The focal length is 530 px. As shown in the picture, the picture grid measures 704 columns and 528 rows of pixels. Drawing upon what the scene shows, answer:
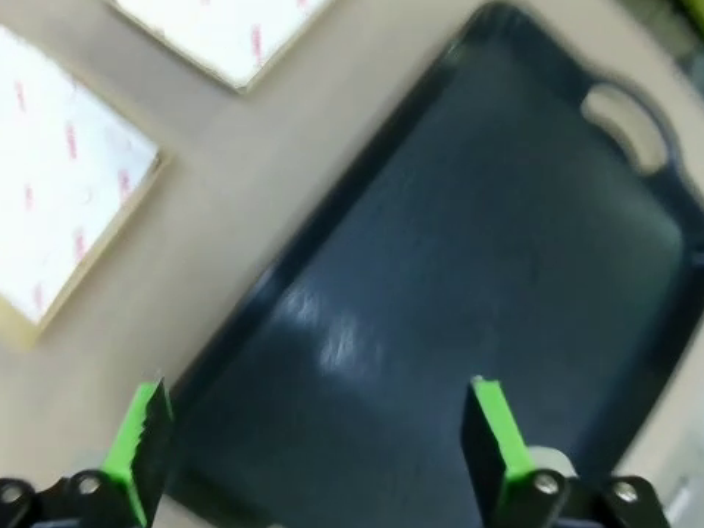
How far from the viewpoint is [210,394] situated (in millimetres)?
299

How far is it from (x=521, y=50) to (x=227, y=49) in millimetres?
201

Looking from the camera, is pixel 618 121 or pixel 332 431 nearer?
pixel 332 431

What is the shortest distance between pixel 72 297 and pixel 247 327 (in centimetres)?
10.7

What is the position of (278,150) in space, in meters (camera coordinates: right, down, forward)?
(-0.043, -0.067, 0.311)

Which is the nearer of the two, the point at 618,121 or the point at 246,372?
the point at 246,372

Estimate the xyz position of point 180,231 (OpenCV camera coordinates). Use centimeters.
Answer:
(-10.0, -1.9, 29.9)

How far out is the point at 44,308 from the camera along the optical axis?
0.921 ft

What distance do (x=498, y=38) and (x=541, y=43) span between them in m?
0.030

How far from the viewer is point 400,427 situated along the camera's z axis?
32.6cm

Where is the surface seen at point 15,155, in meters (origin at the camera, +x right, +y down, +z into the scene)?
(-0.201, -0.065, 0.271)

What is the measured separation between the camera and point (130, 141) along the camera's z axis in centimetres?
27.9

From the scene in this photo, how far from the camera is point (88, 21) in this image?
0.930 feet

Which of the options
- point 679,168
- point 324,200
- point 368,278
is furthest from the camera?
point 679,168

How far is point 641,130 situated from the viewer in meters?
0.369

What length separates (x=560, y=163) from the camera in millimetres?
350

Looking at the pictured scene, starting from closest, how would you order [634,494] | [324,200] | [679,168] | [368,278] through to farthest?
[634,494] < [324,200] < [368,278] < [679,168]

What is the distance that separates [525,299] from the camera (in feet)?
1.126

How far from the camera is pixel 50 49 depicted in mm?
278

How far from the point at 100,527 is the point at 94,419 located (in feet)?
0.801

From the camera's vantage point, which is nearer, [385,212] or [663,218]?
[385,212]

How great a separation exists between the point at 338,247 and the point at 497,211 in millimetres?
108

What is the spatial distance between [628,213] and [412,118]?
18.4 centimetres
